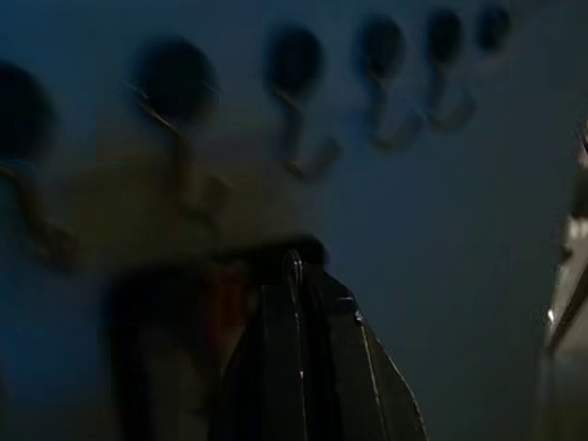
The point at (352, 402) has a depth from the camera of seven centimetres.
The point at (446, 88) has a depth from the camera of twenty centimetres.
The point at (257, 315) has a depth from the camera of nine centimetres.
The point at (347, 311) has a depth from the camera of nine centimetres.
The point at (134, 168) has a depth from the camera of twelve centimetres.
The point at (297, 351) has a depth from the camera of eight centimetres.
The point at (65, 112) has a depth from the camera of ten centimetres.
From the point at (65, 112) to the point at (347, 311) it is seven centimetres.
